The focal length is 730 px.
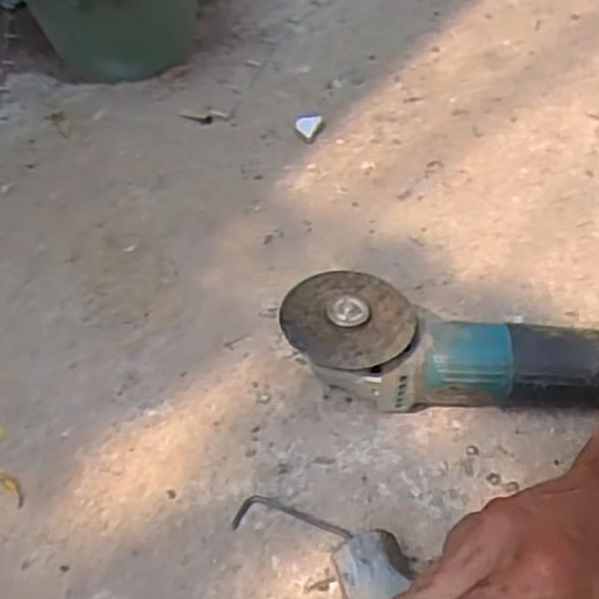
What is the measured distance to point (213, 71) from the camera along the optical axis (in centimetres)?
90.4

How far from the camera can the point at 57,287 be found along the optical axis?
2.221ft

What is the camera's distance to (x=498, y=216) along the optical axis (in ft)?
2.326

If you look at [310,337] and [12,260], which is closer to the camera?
[310,337]

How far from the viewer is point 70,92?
0.881m

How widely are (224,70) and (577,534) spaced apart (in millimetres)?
764

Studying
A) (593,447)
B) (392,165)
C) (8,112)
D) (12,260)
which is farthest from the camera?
(8,112)

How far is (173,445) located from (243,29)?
597mm

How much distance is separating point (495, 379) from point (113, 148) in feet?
1.606

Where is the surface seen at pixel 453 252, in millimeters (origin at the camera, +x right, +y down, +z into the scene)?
(143, -42, 681)

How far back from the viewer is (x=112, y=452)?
557 millimetres

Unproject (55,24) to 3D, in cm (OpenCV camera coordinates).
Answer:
(-26.0, -29.0, 81.9)

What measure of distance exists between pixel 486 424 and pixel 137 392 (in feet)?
0.919

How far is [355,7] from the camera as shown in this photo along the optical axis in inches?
38.50

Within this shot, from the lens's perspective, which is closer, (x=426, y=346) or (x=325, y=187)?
(x=426, y=346)

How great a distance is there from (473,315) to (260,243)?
8.22 inches

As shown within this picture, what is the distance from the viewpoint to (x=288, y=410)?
0.576 m

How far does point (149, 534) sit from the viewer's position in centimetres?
50.9

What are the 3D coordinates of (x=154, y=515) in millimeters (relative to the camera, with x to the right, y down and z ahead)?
(-103, 156, 518)

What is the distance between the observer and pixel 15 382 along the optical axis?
60.5cm

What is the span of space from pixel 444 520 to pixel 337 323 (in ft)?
0.528

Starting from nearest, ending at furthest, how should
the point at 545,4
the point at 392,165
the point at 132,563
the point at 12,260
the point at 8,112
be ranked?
the point at 132,563, the point at 12,260, the point at 392,165, the point at 8,112, the point at 545,4

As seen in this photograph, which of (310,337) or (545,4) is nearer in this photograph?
(310,337)
